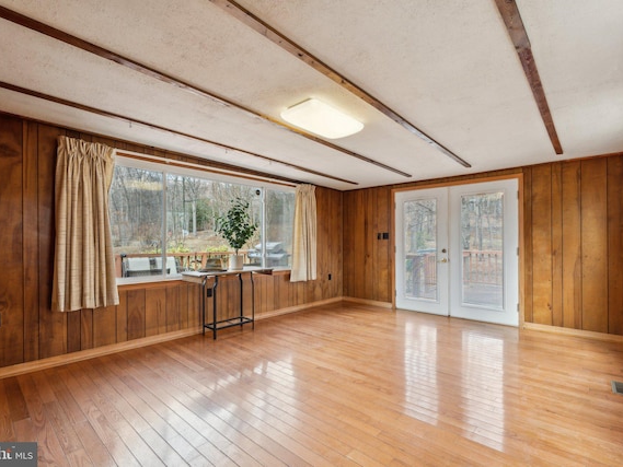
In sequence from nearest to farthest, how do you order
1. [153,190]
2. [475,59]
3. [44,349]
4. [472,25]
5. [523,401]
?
[472,25]
[475,59]
[523,401]
[44,349]
[153,190]

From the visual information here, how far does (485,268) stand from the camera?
4.78 metres

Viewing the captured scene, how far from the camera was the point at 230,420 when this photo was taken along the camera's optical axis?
2.19 m

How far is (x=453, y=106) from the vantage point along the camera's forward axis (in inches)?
99.4

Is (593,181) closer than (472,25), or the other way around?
(472,25)

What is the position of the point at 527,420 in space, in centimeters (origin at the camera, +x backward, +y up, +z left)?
(-217, -126, -145)

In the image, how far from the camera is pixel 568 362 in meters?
3.20

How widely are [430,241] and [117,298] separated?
4489 millimetres

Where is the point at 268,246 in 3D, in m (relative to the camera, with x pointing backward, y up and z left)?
(-5.36, -0.22, 0.71)

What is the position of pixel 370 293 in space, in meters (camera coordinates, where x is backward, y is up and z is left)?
(-6.19, -1.15, -1.13)

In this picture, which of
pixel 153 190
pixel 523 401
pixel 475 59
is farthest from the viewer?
pixel 153 190

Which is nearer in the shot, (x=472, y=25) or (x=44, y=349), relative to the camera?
(x=472, y=25)

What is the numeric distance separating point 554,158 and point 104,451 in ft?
17.3

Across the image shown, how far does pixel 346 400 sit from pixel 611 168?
4203mm

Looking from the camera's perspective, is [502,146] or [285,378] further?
[502,146]

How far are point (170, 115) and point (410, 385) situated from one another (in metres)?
3.05

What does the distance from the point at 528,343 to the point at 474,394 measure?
178 cm

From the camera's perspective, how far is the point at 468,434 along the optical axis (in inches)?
79.4

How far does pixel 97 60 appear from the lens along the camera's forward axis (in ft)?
6.27

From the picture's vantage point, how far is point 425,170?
15.4 feet

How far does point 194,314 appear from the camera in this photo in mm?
4225

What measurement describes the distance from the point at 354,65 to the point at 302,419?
7.60 ft

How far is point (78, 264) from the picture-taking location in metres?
3.10
